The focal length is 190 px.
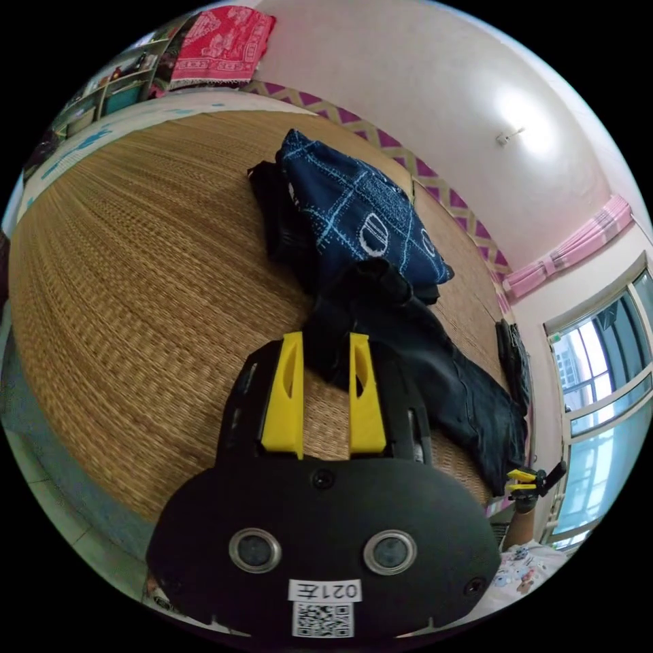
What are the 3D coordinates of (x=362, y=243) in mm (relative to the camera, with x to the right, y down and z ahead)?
(42, -116, 234)

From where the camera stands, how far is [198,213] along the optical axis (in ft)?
0.690

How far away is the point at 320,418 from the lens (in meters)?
0.197

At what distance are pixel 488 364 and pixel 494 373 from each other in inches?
3.13

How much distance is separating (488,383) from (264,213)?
2.363 ft

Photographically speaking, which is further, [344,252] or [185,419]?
[344,252]

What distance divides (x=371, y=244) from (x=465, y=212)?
2107 mm

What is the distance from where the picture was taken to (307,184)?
0.207 meters

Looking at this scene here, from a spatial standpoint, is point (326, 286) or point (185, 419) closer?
point (185, 419)

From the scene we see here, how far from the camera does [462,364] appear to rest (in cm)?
40.3

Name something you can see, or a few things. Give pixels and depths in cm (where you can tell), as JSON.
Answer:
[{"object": "woven mat", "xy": [149, 272]}, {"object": "black jeans", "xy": [436, 367]}, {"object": "folded blue patterned garment", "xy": [360, 211], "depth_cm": 24.3}]

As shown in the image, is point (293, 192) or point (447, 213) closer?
point (293, 192)

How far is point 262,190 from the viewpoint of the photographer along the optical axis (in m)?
0.260

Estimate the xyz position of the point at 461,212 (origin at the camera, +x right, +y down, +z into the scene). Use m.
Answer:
(1.342, -1.227, 1.467)

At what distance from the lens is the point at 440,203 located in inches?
58.01

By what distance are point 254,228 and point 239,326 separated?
15.8cm

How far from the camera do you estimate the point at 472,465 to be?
326 mm

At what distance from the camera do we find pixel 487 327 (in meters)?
0.675
